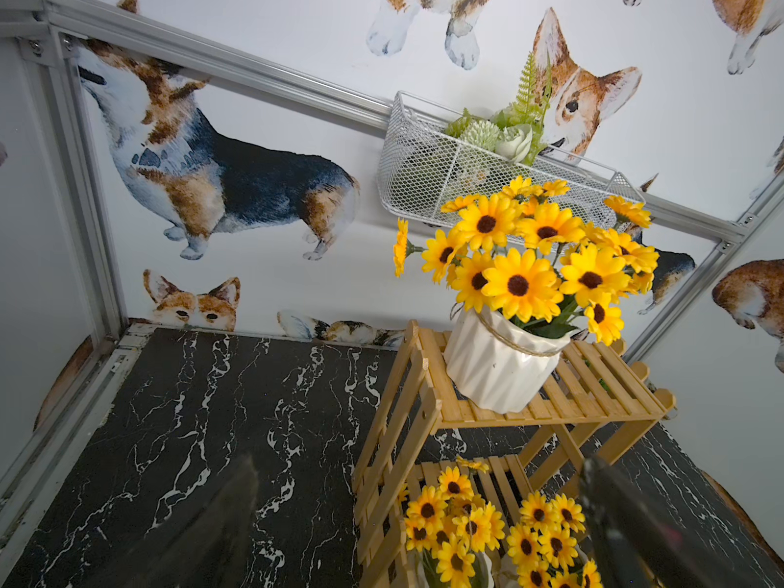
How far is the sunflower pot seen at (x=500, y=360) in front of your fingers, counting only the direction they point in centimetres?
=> 14 cm
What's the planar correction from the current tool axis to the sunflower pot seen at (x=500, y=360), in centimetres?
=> right: 6 cm and down: 8 cm
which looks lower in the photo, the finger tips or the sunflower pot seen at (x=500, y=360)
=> the finger tips
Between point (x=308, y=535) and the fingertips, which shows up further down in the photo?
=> point (x=308, y=535)
